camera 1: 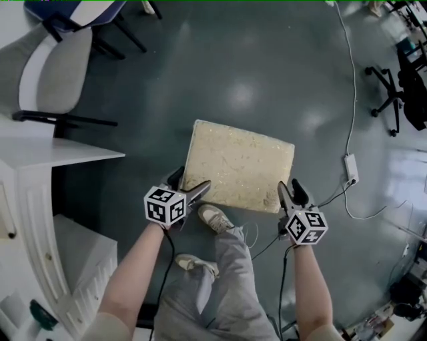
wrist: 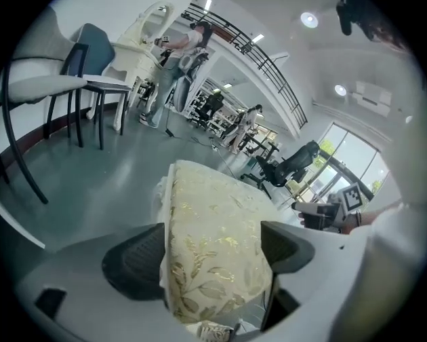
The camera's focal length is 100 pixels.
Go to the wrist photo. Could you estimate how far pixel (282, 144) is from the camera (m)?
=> about 5.08 m
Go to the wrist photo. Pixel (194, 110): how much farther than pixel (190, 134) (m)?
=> about 0.86 m
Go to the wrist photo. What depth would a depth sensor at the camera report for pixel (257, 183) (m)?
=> about 1.83 m
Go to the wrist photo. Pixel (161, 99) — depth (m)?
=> about 1.03 m
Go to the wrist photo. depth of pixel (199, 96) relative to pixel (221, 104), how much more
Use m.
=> about 0.61 m
